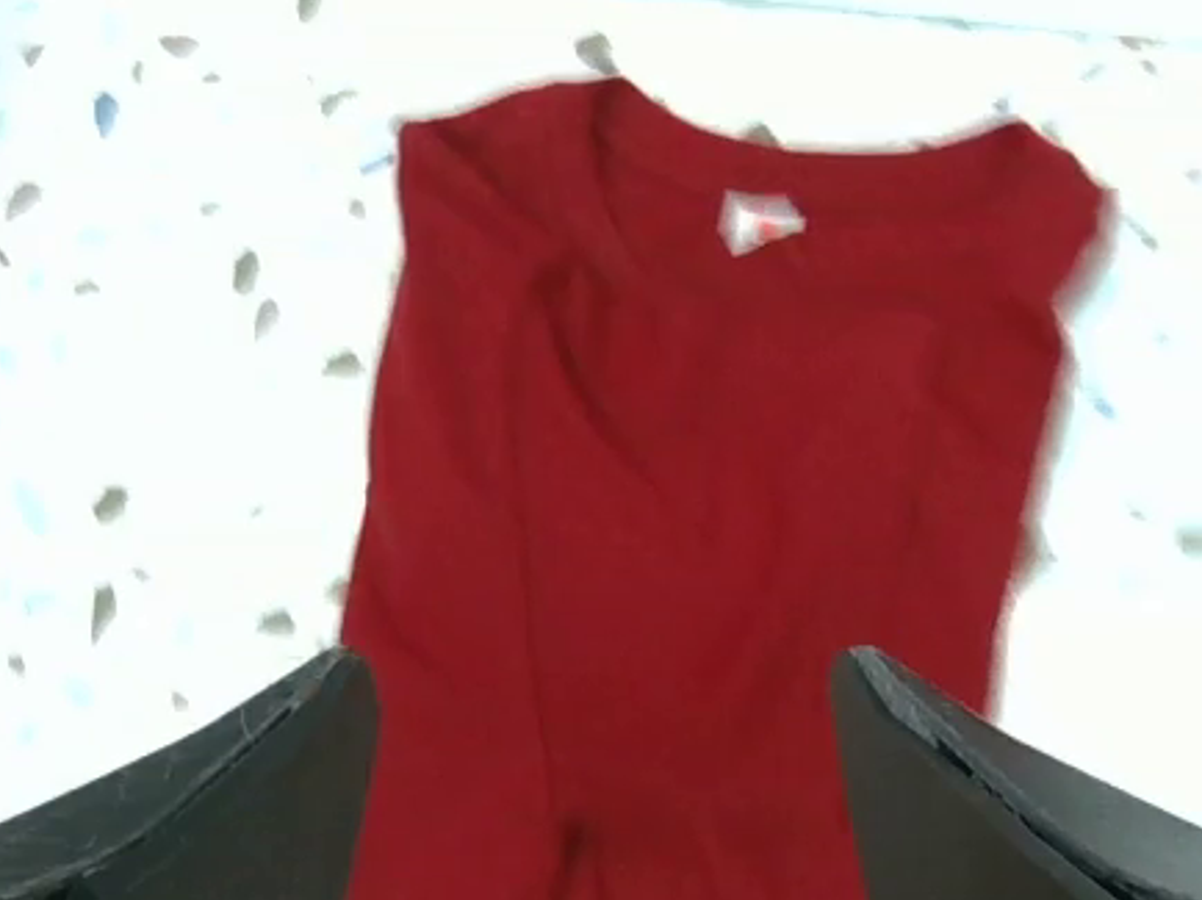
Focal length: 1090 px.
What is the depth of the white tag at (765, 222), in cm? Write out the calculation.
Real size ≈ 3.1 cm
Edge pixels: (721, 222), (804, 222)
Apparent size = 804 - 721 = 83 px
Depth = focal length × real size / apparent size = 1090 × 3.1 / 83 = 40.7 cm
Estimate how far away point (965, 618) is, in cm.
38.0
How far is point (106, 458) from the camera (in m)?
0.45
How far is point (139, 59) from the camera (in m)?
0.47
